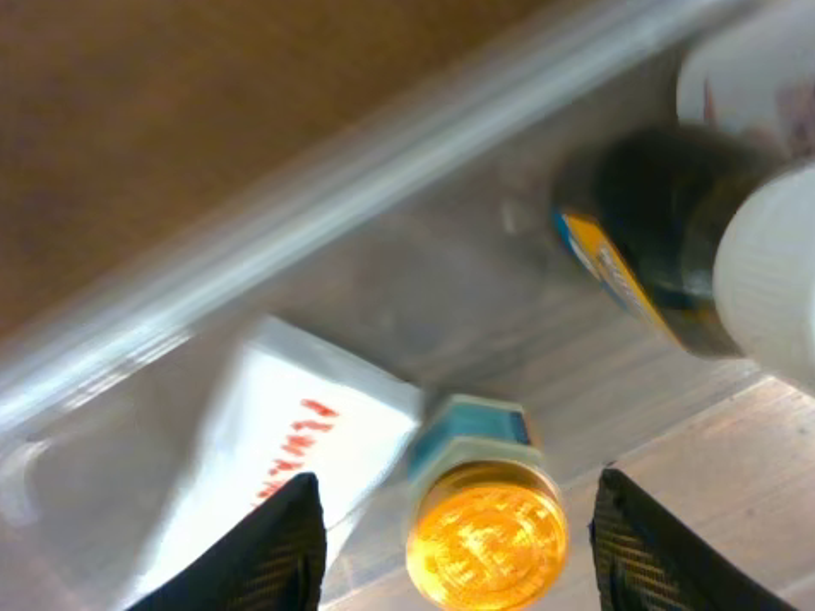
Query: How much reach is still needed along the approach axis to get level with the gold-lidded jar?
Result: 2.3 cm
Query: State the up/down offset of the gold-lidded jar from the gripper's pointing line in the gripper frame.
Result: Down 3.7 cm
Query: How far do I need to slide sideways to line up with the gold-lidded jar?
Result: Right 0.6 cm
